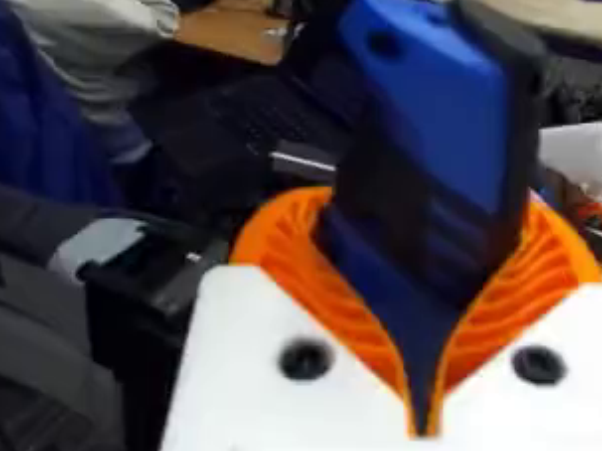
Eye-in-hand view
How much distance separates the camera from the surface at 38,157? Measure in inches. 59.7 inches.
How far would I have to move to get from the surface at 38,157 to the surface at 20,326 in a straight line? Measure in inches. 44.3 inches.
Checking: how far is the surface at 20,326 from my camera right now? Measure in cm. 46.6 centimeters.
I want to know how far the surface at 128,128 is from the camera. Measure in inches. 67.0 inches.
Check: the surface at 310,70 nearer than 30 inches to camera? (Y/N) N.
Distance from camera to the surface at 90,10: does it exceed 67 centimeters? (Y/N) Y.
